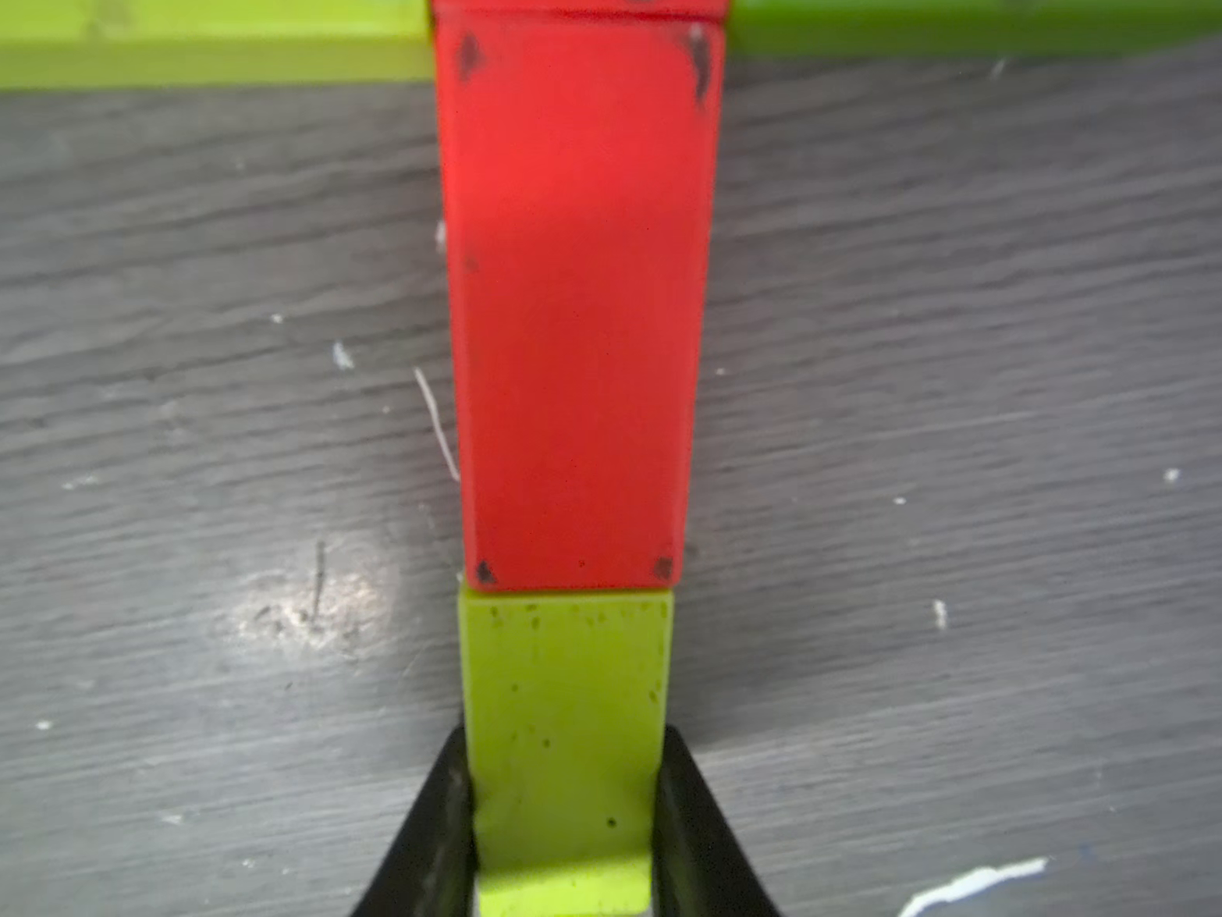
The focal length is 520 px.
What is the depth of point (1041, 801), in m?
0.11
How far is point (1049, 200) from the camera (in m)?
0.07
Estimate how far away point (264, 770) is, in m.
0.10
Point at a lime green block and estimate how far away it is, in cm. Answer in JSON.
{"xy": [563, 655], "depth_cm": 7.1}
